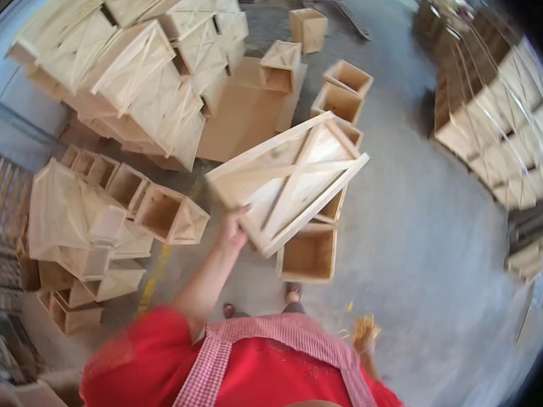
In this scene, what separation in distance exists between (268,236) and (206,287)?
0.19 metres

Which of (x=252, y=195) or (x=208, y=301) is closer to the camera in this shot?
(x=208, y=301)

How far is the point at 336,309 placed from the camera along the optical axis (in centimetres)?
116.4

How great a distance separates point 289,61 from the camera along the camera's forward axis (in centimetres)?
128.0

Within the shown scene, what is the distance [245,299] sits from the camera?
114.9 centimetres

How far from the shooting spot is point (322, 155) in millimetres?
595

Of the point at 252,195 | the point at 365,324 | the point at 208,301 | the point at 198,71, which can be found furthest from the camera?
the point at 198,71

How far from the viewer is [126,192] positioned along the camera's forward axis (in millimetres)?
973

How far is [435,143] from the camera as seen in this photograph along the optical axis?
1.30 m

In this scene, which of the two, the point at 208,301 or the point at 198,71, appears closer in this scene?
the point at 208,301

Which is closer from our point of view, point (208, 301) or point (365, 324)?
point (208, 301)

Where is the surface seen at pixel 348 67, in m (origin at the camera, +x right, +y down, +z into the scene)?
(0.508, -0.836, 1.077)

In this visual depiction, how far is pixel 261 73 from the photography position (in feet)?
4.41

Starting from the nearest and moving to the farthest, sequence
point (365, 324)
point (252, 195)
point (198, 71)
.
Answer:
point (252, 195)
point (365, 324)
point (198, 71)

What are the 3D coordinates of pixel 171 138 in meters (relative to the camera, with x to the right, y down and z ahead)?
(-0.543, -0.366, 1.045)

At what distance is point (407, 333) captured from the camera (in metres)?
1.19

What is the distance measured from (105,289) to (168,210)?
599 mm

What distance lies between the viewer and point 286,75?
55.03 inches

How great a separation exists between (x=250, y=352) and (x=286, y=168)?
447mm

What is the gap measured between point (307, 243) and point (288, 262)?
0.18m

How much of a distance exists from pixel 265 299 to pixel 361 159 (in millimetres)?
913

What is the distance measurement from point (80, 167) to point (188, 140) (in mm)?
797

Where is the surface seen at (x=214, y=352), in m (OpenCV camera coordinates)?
(-0.060, 0.172, 0.197)
